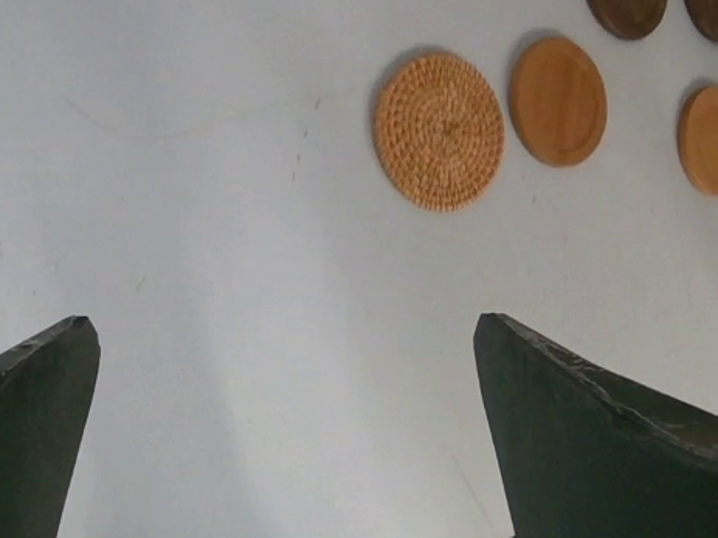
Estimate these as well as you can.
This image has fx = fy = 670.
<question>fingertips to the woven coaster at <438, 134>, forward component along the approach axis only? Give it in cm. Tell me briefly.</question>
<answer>Approximately 23.9 centimeters.</answer>
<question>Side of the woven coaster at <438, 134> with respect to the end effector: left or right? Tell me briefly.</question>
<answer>I'd say right.</answer>
